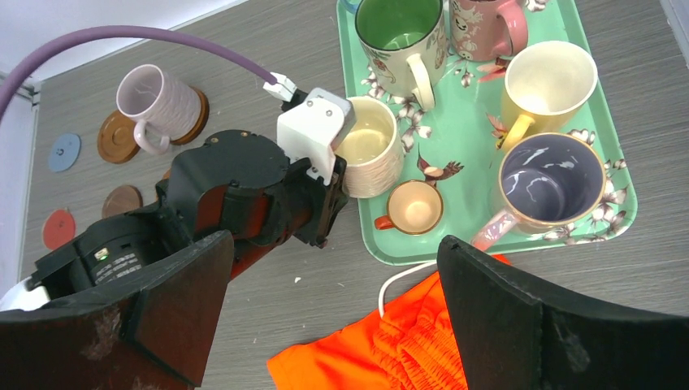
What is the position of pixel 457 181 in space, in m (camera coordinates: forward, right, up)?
(0.451, 0.150, 0.023)

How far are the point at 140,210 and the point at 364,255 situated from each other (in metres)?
0.288

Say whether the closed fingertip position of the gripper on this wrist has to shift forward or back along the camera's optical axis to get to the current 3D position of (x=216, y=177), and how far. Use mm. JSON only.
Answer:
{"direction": "forward", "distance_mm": 57}

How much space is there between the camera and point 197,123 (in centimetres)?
59.8

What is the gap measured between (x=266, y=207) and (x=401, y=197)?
21.8 centimetres

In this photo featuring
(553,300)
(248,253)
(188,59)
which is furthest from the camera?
(188,59)

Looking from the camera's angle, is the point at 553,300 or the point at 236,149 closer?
the point at 553,300

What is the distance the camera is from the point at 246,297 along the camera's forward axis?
51.5 centimetres

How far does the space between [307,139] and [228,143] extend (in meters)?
0.072

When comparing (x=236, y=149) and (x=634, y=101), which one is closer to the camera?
(x=236, y=149)

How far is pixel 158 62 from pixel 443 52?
549 millimetres

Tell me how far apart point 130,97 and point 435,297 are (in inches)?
21.63

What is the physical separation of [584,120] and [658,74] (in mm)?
95

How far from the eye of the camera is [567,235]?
39.8cm

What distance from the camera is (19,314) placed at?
62 millimetres

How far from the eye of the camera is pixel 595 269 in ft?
1.269

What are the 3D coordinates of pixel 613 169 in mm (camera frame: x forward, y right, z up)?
(393, 309, 34)

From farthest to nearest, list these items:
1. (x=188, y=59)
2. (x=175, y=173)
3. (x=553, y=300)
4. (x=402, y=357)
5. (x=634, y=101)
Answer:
(x=188, y=59)
(x=634, y=101)
(x=402, y=357)
(x=175, y=173)
(x=553, y=300)

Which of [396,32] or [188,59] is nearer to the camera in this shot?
[396,32]

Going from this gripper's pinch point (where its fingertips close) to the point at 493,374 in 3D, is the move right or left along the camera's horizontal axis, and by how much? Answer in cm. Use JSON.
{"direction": "right", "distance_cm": 4.6}

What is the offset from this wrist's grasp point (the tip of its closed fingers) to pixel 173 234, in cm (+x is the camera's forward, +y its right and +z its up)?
(9.7, -11.4, -0.7)

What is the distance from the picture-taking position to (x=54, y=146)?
0.724 meters

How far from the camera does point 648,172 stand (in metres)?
0.390

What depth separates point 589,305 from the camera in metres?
0.075

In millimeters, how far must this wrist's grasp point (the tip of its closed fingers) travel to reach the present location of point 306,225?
202

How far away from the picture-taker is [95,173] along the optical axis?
67.0 cm

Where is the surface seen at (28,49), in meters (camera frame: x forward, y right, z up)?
(0.721, -0.647, 0.309)
